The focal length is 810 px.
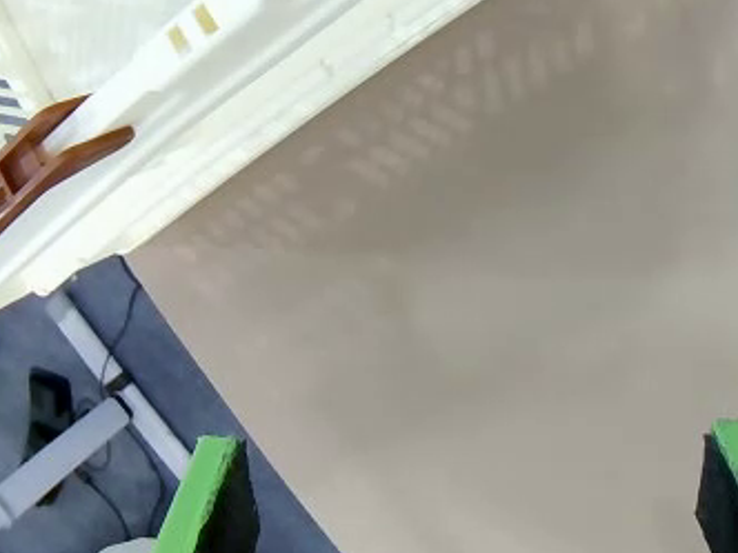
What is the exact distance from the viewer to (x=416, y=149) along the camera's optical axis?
35.2 cm

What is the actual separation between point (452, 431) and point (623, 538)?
104 millimetres

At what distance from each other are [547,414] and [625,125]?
14.0 cm

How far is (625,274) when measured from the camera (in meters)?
0.34

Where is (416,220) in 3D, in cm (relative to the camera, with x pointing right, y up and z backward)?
(2.1, 2.5, -36.2)

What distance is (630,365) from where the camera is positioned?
353 millimetres

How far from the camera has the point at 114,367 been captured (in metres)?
1.54

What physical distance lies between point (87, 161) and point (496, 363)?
0.24m

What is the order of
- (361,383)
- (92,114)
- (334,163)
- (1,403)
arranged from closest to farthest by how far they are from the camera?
(92,114) → (334,163) → (361,383) → (1,403)

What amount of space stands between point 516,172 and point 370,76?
0.08 m

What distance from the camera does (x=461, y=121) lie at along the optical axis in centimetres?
34.2

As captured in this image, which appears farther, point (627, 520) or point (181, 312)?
point (181, 312)

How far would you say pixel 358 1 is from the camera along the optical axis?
0.19 meters

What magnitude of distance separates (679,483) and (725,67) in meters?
0.20

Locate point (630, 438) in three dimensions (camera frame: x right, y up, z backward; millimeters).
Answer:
(122, -78, -363)

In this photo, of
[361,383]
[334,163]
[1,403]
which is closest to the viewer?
[334,163]

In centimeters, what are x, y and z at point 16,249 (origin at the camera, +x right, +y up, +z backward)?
(-9.7, 0.6, -20.8)

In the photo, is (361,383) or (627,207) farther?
(361,383)

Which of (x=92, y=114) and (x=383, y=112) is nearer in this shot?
(x=92, y=114)

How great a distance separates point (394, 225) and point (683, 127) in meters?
0.14

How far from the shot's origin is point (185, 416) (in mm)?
1547

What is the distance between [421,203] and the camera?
35.8cm

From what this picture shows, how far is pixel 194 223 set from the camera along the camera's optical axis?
0.40 metres
